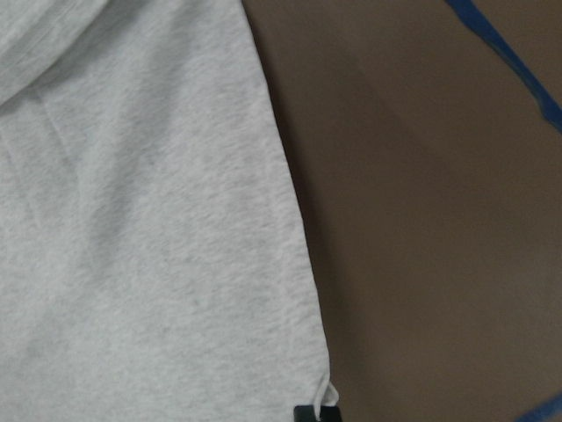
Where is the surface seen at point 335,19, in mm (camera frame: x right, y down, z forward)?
(29, -103, 220)

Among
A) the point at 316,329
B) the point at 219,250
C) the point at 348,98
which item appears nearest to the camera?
the point at 316,329

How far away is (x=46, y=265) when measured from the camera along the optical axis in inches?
10.68

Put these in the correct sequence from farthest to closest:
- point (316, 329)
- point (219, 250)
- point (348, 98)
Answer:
point (219, 250) → point (348, 98) → point (316, 329)

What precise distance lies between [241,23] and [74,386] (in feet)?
0.867

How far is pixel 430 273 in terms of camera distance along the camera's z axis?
232 mm

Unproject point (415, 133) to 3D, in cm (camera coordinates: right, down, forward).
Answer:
(7.3, -4.2, 22.2)

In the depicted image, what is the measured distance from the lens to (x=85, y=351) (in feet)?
0.901

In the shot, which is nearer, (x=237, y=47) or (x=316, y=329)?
(x=316, y=329)

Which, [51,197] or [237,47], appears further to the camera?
[51,197]

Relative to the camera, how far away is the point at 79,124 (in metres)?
0.253

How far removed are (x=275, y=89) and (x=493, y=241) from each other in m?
0.148

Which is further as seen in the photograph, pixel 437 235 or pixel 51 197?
pixel 51 197

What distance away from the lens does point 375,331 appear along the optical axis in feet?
0.794

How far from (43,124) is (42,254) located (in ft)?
0.280

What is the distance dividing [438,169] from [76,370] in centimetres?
27.0

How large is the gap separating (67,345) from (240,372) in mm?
127

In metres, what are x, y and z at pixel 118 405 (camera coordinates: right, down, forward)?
(-0.111, 0.133, 0.275)

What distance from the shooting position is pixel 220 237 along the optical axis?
247mm

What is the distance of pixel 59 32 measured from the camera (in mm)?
246

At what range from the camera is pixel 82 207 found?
0.855 feet

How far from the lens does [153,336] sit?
264 millimetres
